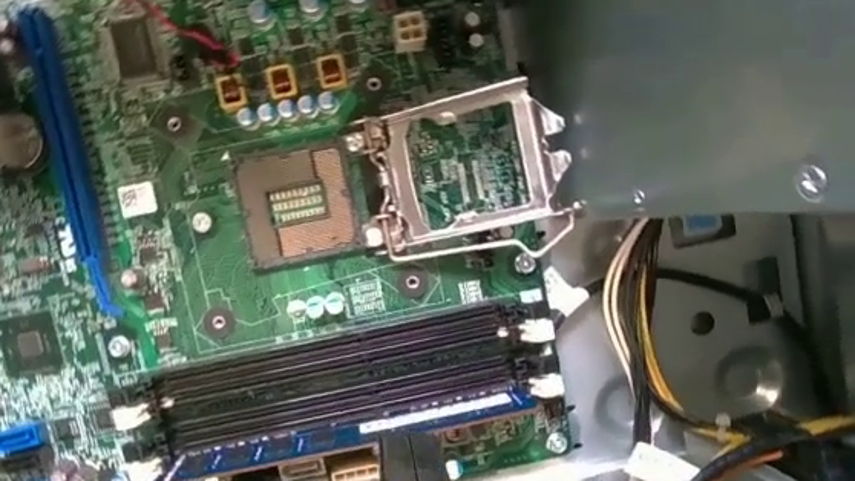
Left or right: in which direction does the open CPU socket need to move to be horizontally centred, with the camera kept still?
right
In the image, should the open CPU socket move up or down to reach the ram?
down
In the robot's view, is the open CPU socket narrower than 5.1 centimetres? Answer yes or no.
yes
